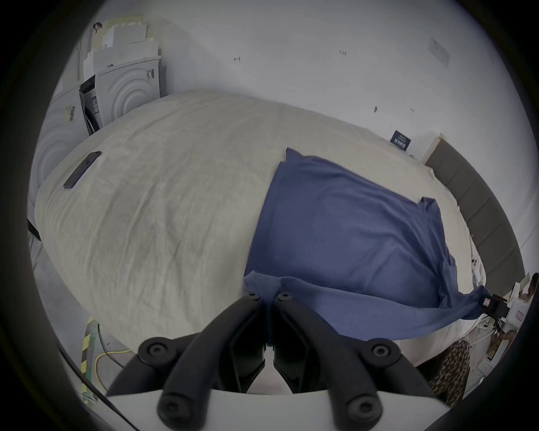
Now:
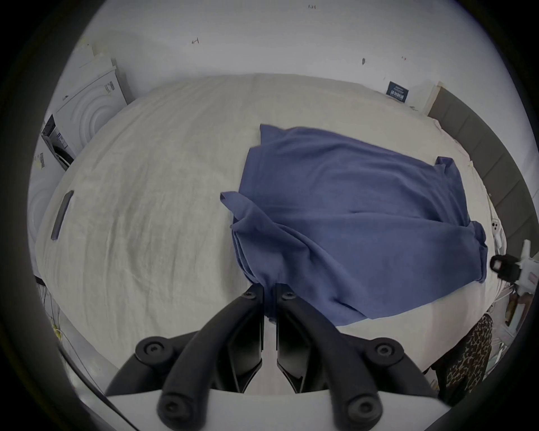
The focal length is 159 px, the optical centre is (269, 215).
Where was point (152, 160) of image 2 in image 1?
[196, 149]
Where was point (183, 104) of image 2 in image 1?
[221, 113]
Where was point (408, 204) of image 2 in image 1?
[388, 224]
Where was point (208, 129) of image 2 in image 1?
[245, 140]
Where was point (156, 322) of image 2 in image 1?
[180, 269]
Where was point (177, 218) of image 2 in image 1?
[217, 195]
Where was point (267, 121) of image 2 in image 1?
[291, 146]
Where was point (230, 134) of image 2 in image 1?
[263, 149]
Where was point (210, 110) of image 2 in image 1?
[246, 125]
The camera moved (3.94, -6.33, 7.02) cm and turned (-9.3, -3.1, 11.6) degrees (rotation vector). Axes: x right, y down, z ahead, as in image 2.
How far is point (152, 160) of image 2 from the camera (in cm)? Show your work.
In image 1: (196, 149)
Lens distortion: too large to triangulate
Estimated depth ~ 24.6 cm
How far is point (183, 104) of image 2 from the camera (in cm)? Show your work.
In image 1: (221, 113)
Lens distortion: too large to triangulate
Estimated depth ~ 37.9 cm
